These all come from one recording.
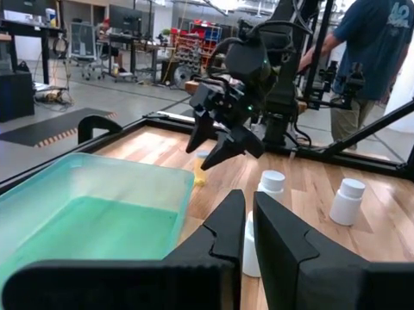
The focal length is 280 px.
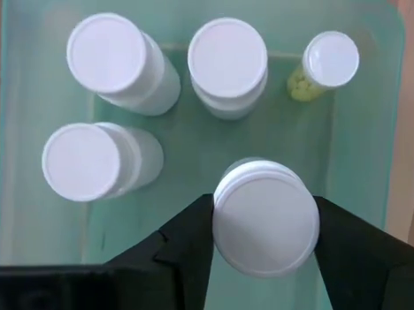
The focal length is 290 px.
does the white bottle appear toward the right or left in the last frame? left
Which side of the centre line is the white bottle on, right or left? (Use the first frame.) right
